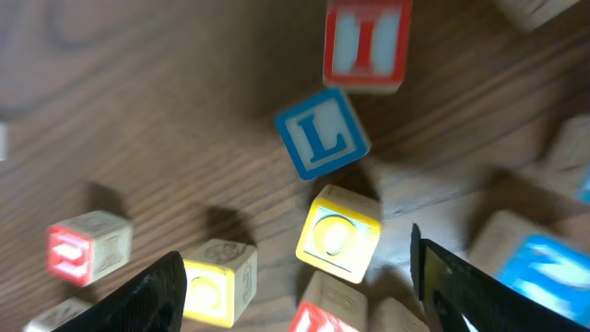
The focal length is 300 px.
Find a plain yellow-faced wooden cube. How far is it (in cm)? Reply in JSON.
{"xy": [341, 233], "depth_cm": 12.0}
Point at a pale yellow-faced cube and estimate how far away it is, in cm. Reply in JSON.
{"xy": [394, 318], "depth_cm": 13.6}
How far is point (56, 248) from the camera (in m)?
0.165
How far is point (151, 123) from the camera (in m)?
0.174
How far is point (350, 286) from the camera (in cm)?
15.5
